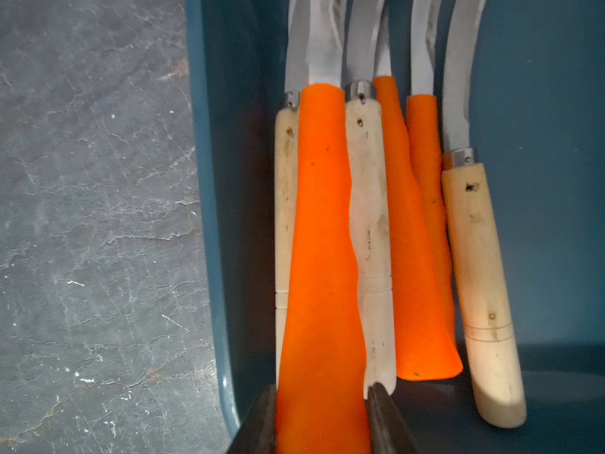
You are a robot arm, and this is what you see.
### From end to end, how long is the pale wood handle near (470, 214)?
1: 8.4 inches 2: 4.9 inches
2

